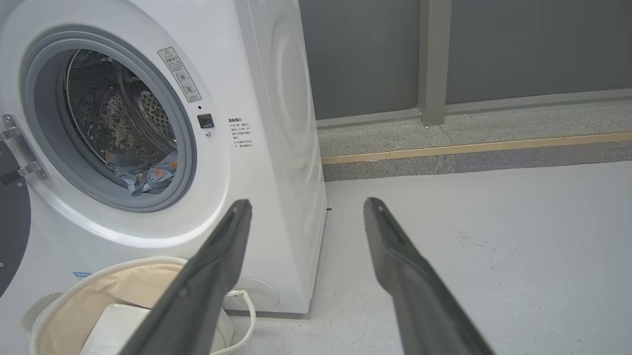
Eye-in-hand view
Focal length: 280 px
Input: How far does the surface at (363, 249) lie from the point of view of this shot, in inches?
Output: 32.2
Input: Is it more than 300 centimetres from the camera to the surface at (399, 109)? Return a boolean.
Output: false
